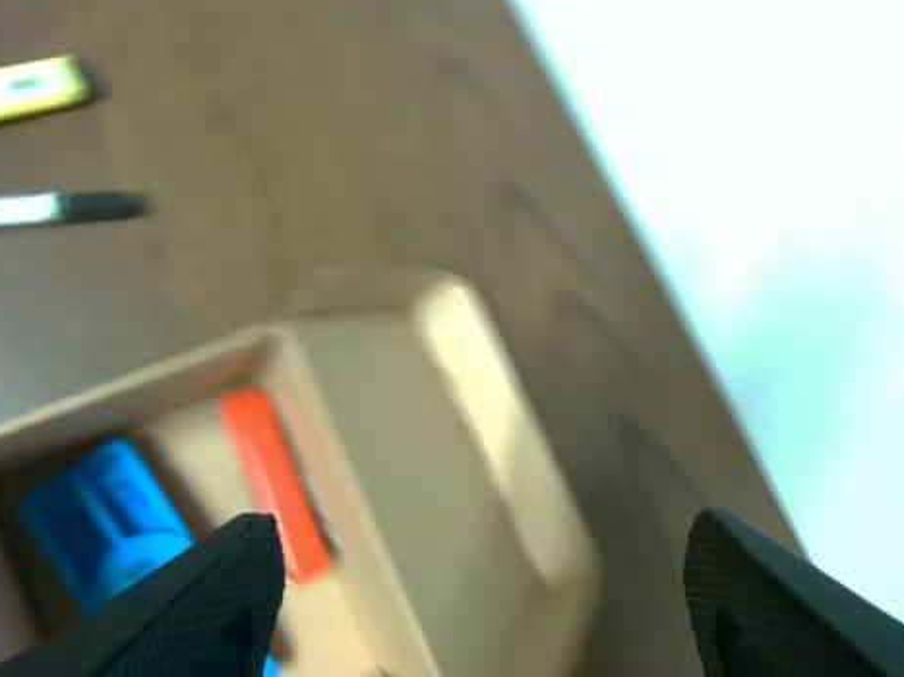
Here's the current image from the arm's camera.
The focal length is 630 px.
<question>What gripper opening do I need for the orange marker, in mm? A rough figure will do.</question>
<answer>23mm</answer>
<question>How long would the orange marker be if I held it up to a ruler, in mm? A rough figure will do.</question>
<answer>105mm</answer>
